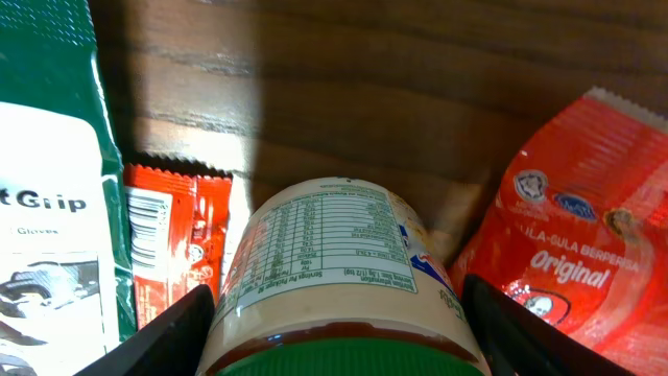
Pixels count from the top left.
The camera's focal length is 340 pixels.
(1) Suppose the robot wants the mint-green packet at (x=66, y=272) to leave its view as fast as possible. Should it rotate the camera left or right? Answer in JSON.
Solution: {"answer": "right"}
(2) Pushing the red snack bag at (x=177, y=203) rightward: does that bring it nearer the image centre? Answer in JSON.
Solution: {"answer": "yes"}
